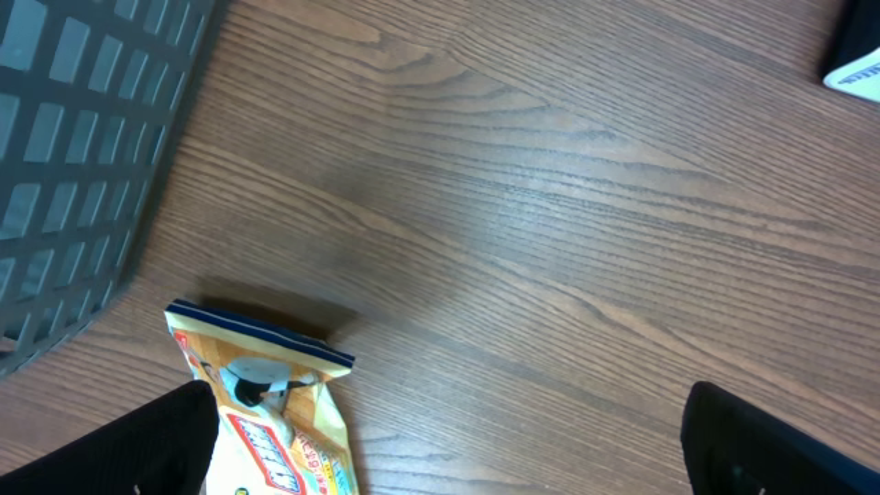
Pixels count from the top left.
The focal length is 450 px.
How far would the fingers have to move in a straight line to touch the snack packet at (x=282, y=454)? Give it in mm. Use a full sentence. The snack packet at (x=282, y=454) is located 268 mm from the end effector's fingertips.
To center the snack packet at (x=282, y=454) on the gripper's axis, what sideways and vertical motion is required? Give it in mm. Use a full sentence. It's 111 mm left and 195 mm down in the gripper's frame.
